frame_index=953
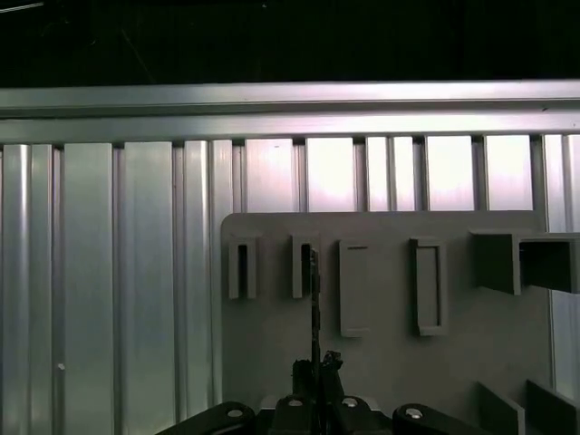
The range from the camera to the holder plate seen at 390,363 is 9 inches.
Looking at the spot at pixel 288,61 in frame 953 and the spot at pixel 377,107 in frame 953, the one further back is the spot at pixel 288,61 in frame 953.
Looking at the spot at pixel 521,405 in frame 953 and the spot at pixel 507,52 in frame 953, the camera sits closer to the spot at pixel 521,405 in frame 953.
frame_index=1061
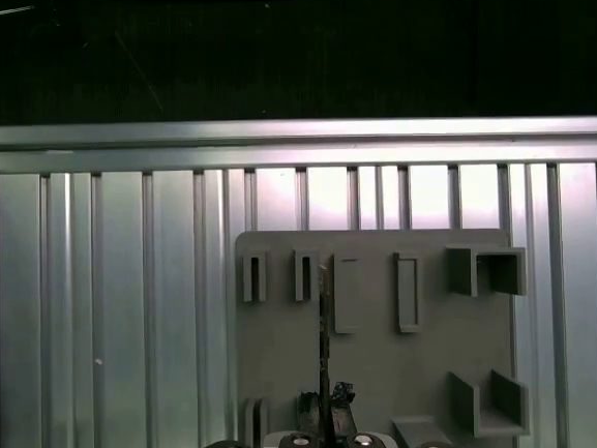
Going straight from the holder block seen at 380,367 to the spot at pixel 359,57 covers 41 inches.
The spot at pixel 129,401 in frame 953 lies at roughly 9 inches from the camera.
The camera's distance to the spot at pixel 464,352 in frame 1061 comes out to 12 inches.
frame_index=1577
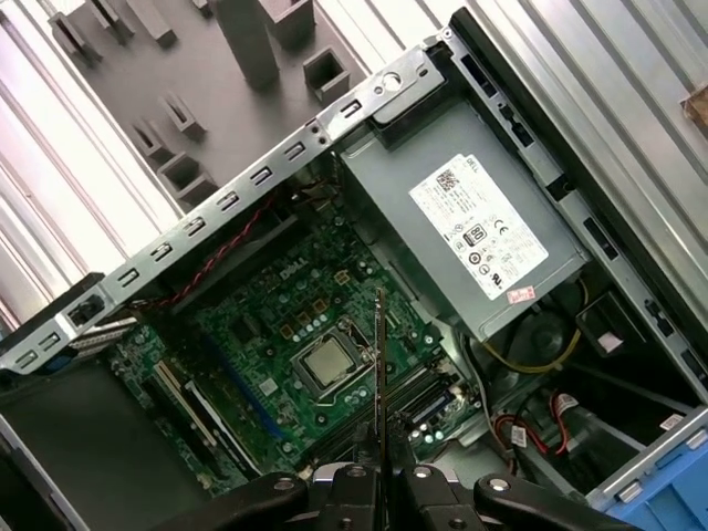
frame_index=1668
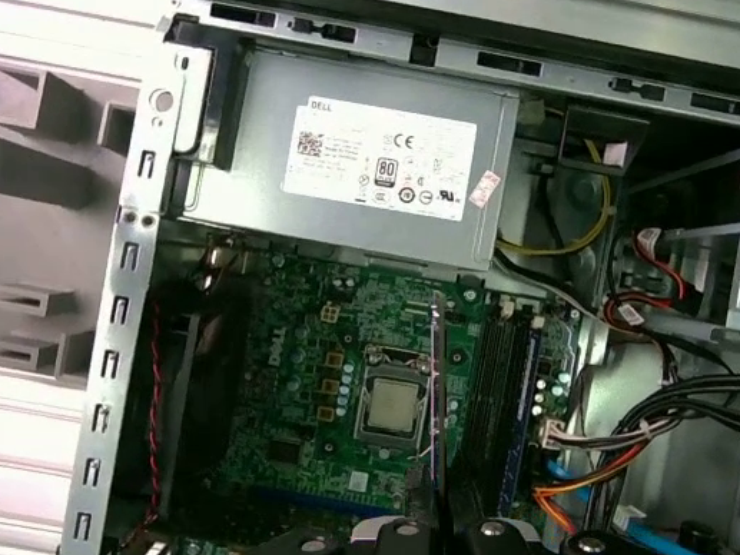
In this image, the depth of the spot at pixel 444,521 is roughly 5 inches.
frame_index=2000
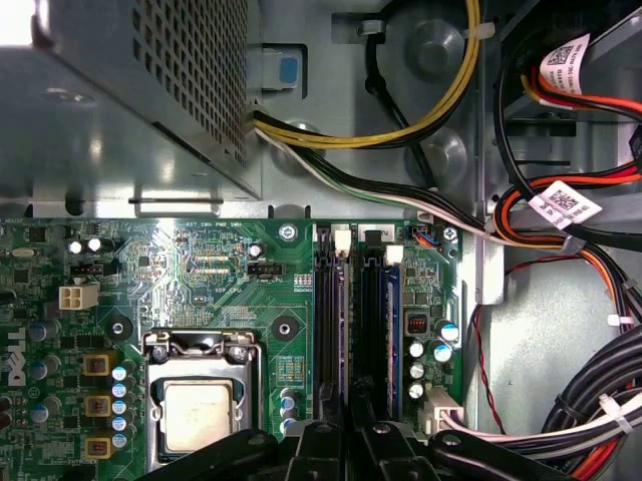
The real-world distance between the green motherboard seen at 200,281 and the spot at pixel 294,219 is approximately 2 inches.
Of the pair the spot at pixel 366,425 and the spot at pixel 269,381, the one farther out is the spot at pixel 269,381.
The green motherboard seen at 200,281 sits 7 inches from the camera.
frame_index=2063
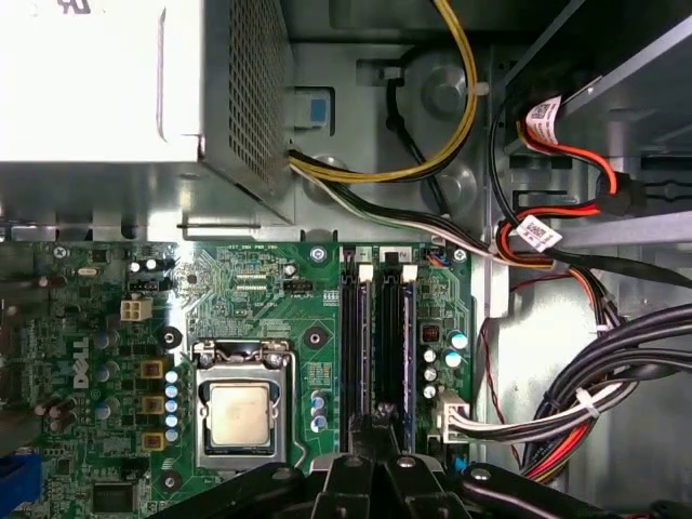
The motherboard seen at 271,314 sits 9 inches from the camera.
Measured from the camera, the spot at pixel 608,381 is 7 inches away.
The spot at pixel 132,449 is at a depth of 9 inches.
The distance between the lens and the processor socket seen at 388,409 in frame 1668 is 15 inches.
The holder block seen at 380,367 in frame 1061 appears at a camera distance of 12 inches.
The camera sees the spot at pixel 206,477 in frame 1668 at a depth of 15 inches.
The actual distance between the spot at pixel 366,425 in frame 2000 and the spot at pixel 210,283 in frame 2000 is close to 4 inches.
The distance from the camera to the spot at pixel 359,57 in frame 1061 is 46 inches.
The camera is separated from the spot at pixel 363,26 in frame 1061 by 46 inches.
